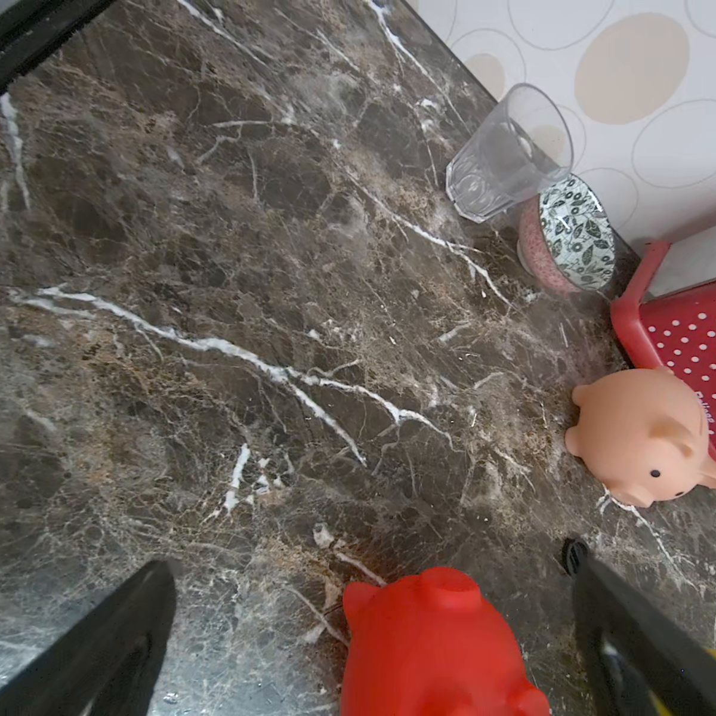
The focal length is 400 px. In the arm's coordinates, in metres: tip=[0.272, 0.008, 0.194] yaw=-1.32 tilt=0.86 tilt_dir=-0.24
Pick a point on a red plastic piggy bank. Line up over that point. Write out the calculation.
Red plastic piggy bank: at (434, 652)
Spot straight below the gripper: (231, 515)
Error right in the picture: about 0.087 m
Error up in the picture: about -0.058 m
Picture right, in the arm's axes = (cos(yaw), sin(yaw)) = (cos(-1.32), sin(-1.32)) = (0.248, -0.969)
Picture up, in the arm's axes = (-sin(yaw), cos(yaw)) = (0.969, 0.248)
Move = error right * picture right + error up * picture up = 0.087 * (0.248, -0.969) + (-0.058) * (0.969, 0.248) = (-0.035, -0.099) m
Target = tip + move = (0.272, 0.008) + (-0.035, -0.099) = (0.237, -0.091) m
Distance to move = sqrt((-0.035)^2 + (-0.099)^2) = 0.105 m
Lined up to begin with (within 0.02 m)? 0.105 >= 0.02, so no
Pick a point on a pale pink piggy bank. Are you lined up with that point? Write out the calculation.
Pale pink piggy bank: at (637, 438)
Spot straight below the gripper: (231, 515)
Error right in the picture: about 0.320 m
Error up in the picture: about 0.049 m
Picture right, in the arm's axes = (cos(yaw), sin(yaw)) = (cos(-1.32), sin(-1.32)) = (0.248, -0.969)
Picture up, in the arm's axes = (-sin(yaw), cos(yaw)) = (0.969, 0.248)
Move = error right * picture right + error up * picture up = 0.320 * (0.248, -0.969) + 0.049 * (0.969, 0.248) = (0.127, -0.298) m
Target = tip + move = (0.272, 0.008) + (0.127, -0.298) = (0.399, -0.290) m
Distance to move = sqrt(0.127^2 + (-0.298)^2) = 0.324 m
Lined up (within 0.02 m)? 0.324 >= 0.02, so no
